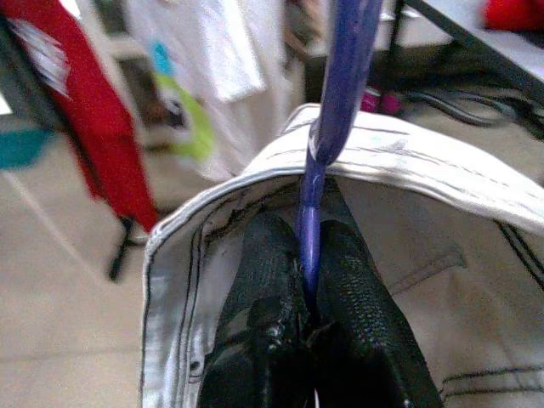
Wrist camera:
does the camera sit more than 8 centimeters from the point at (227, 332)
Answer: no
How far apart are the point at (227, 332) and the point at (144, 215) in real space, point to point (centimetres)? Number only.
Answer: 85.4
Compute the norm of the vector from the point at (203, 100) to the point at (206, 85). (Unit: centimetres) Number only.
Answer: 4.8
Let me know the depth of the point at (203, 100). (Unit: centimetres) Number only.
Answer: 72.6
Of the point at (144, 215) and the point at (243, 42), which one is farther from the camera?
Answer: point at (144, 215)
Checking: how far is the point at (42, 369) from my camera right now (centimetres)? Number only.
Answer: 78.9
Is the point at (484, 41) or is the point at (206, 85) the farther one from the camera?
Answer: point at (206, 85)
